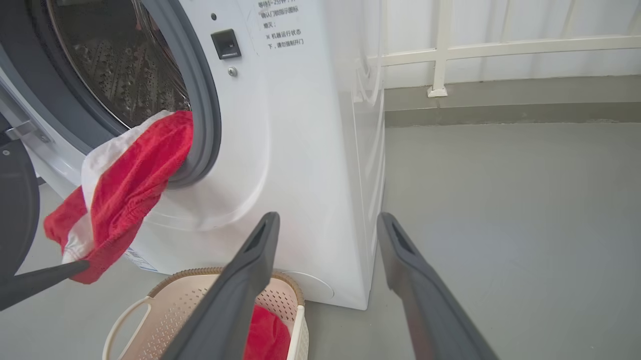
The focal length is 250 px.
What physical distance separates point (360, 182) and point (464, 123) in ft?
2.595

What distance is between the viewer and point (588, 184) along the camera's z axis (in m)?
0.579

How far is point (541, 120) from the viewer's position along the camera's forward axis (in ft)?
2.728

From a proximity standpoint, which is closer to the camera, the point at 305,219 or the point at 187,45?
the point at 187,45

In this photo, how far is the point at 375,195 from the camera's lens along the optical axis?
1.529 feet

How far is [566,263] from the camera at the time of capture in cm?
44.2

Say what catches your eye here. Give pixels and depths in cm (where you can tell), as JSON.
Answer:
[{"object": "grey rubber ring", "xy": [200, 100]}, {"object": "washing machine door", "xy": [15, 210]}, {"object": "steel drum", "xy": [115, 65], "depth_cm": 48.0}]

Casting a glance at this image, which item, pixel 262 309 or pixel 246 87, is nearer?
pixel 246 87

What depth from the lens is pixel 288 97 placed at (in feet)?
0.655

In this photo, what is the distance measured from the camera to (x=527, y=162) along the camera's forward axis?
2.260ft

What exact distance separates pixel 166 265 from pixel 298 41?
55.6 cm

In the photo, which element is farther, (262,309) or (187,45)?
(262,309)

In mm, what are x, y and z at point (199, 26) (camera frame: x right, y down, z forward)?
(-102, -132, 200)

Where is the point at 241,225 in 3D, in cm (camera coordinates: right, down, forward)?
(-11.1, 6.2, 34.2)

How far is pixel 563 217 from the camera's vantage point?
1.709 feet

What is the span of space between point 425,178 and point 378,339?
45.8 centimetres

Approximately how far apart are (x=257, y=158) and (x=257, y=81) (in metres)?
0.085

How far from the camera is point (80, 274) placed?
233 millimetres
